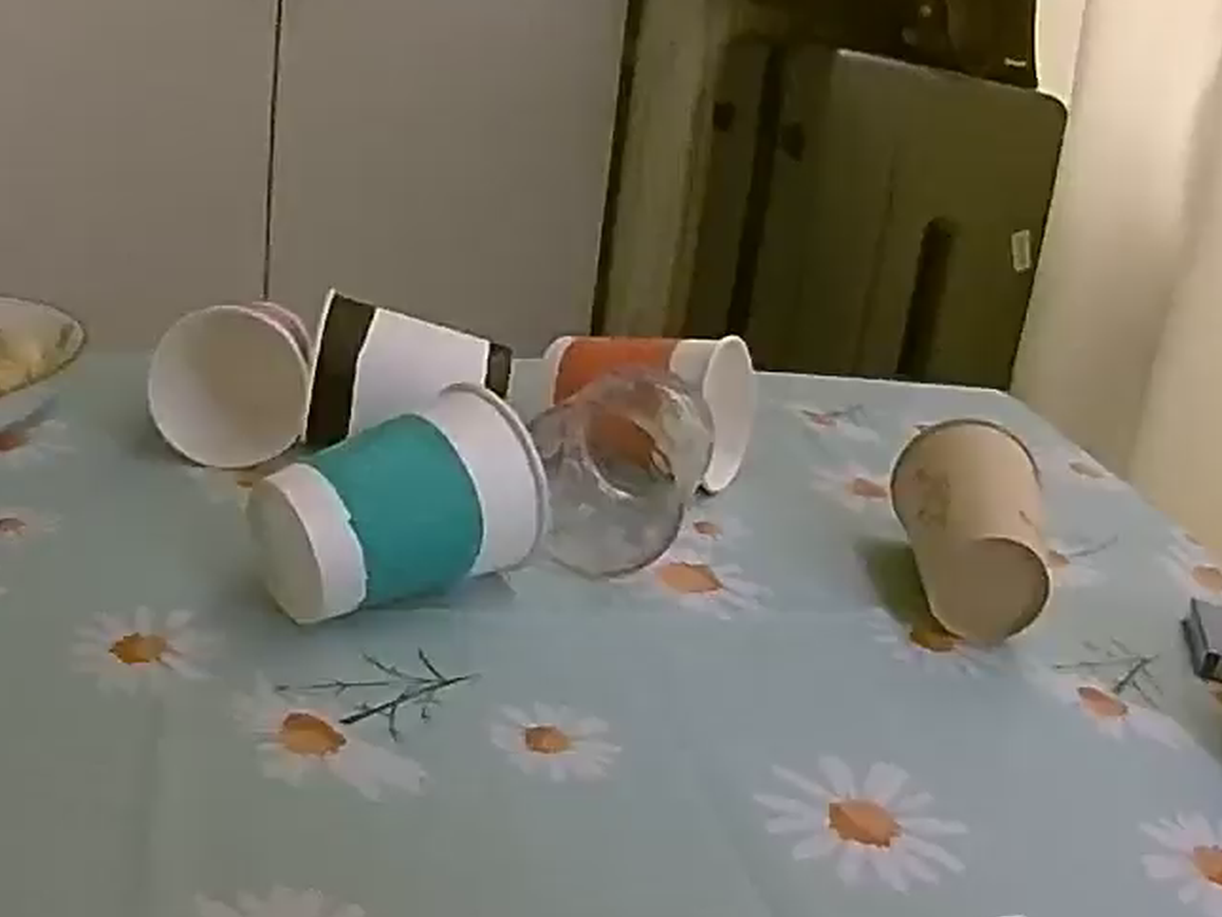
> How wide should I open the fingers to get around the teal-banded paper cup at (422, 502)? Answer in m.
Roughly 0.062 meters
> longest dimension the teal-banded paper cup at (422, 502)
Answer in m.
Roughly 0.107 meters
> Measure the straight-line distance from the brown paper cup at (970, 477) to the teal-banded paper cup at (422, 502). Answer in m.
Roughly 0.232 meters
